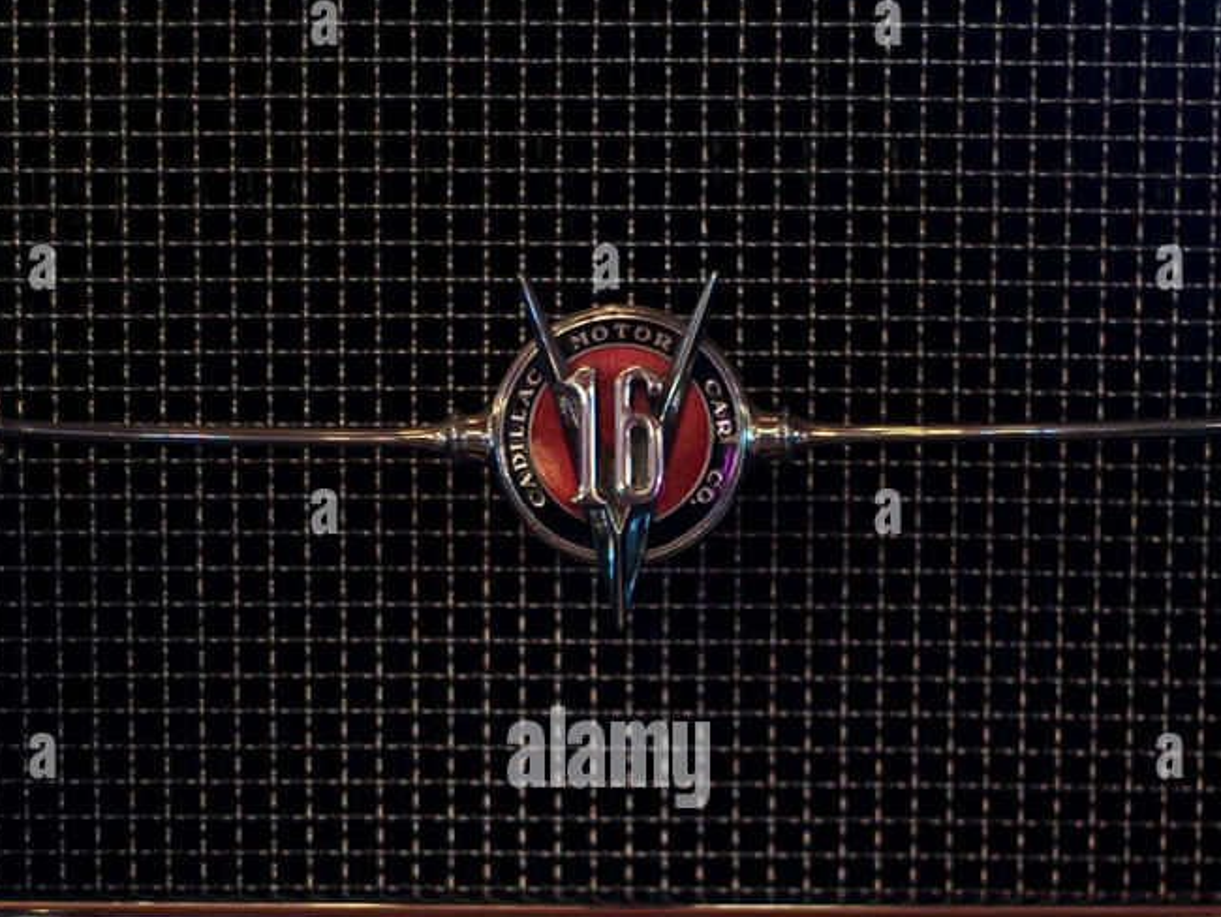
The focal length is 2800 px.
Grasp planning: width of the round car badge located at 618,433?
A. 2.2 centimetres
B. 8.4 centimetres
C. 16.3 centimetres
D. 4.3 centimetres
B
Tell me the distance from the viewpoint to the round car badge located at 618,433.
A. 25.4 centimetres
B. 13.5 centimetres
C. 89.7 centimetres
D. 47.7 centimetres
C
